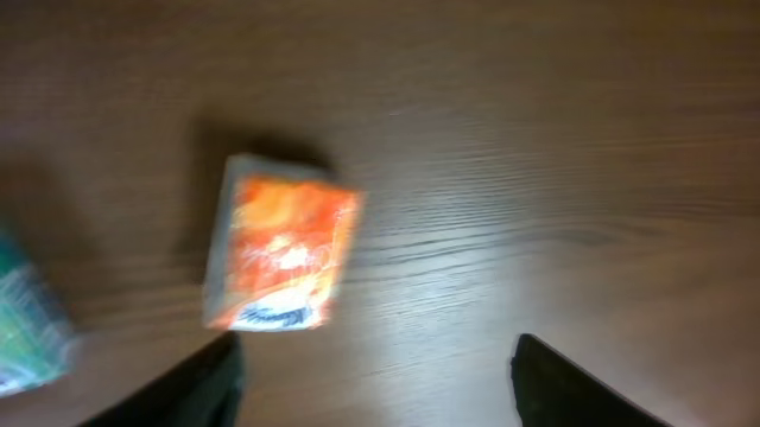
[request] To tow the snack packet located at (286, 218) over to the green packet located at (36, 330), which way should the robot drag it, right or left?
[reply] left
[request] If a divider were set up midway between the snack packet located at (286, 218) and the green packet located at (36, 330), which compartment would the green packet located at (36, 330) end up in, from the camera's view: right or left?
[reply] left
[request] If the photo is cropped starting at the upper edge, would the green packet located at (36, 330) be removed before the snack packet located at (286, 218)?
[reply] no
